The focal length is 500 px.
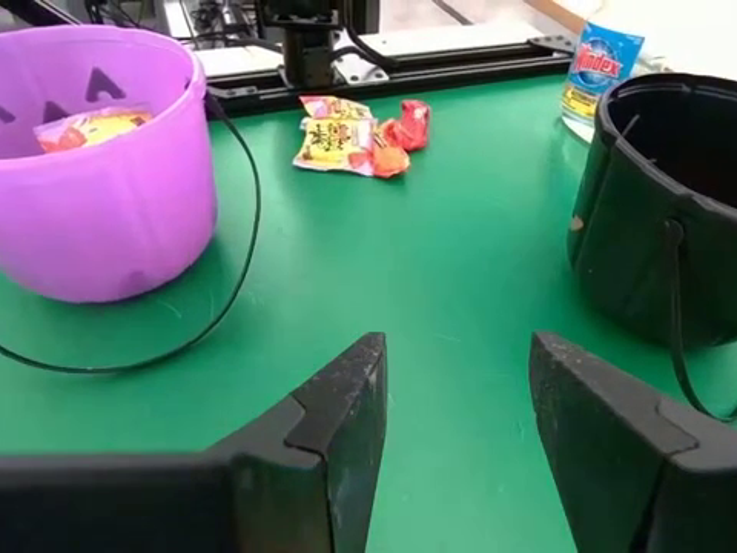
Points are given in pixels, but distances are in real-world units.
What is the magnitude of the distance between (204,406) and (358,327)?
0.362 ft

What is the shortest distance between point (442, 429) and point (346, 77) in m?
0.432

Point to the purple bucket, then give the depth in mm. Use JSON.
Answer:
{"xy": [66, 162], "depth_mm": 259}

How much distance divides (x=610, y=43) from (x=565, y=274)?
0.804 ft

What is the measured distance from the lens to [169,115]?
289 mm

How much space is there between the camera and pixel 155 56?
371 millimetres

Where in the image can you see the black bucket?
(727,200)

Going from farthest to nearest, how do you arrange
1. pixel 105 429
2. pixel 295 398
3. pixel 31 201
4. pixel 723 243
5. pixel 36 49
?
1. pixel 36 49
2. pixel 105 429
3. pixel 31 201
4. pixel 723 243
5. pixel 295 398

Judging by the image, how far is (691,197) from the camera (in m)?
0.243

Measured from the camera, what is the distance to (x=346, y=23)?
53.1 centimetres

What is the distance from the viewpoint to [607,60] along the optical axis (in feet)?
1.541

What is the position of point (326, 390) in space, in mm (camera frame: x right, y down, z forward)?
(-6, 17, 77)

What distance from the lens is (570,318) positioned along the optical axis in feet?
1.182

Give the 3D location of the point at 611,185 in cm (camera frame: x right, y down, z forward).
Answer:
(14.9, -5.6, 29.2)

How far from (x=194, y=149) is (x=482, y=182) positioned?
0.269 m

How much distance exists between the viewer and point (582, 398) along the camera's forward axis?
0.251 feet

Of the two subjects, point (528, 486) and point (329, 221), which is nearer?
point (528, 486)

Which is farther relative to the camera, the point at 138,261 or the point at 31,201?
the point at 138,261

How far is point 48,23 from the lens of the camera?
43.7cm
